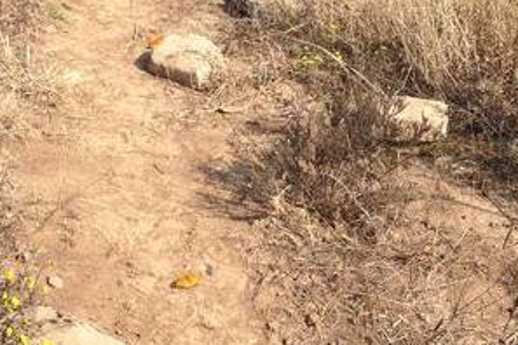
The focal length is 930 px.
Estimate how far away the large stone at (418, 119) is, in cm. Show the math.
Endpoints: (387, 119), (449, 119)
Real span ~ 27.8 cm
Span in pixels = 449 - 387 = 62 px
Depth = focal length * real span / span in pixels = 930 * 27.8 / 62 = 417.0 cm
